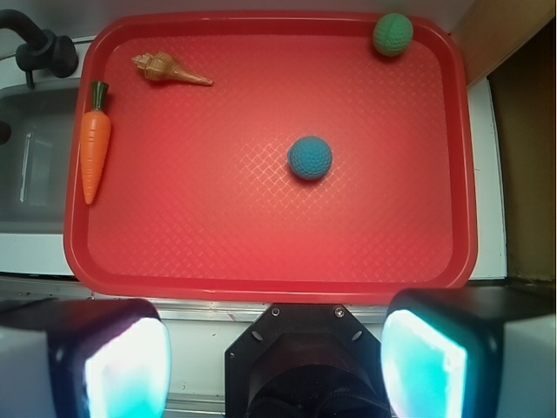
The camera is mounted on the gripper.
In three-dimensional space, how far apart are the red tray at (x=218, y=243) and the blue ball at (x=310, y=158)?
[A] 24.1 cm
[B] 8.8 cm
[C] 12.3 cm
[D] 17.2 cm
C
Can I get the width of the blue ball at (x=310, y=158)?
[A] 2.8 cm
[B] 4.1 cm
[C] 1.3 cm
[D] 1.9 cm
B
At what distance from the camera does the orange toy carrot appear?
[A] 28.6 cm
[B] 18.3 cm
[C] 11.7 cm
[D] 44.7 cm
A
what is distance of the pale green dimpled ball at (x=392, y=35) to the camera
[A] 14.3 cm
[B] 28.4 cm
[C] 56.5 cm
B
Please tell me the depth of the tan seashell as seen from the camera.
[A] 19.4 cm
[B] 29.7 cm
[C] 12.6 cm
B
